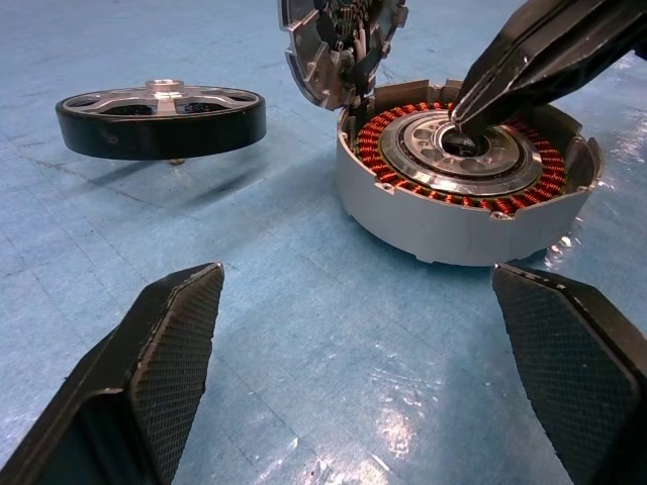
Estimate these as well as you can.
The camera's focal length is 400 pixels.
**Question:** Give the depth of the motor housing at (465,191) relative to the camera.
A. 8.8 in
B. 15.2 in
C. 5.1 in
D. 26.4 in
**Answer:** C

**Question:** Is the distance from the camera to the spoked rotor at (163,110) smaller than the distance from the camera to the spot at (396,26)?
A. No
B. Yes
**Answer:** B

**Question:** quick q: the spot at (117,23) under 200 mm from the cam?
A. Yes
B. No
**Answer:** B

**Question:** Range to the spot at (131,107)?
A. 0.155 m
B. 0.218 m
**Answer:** A

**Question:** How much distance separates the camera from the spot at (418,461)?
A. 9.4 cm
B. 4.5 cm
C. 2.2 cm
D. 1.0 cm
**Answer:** A

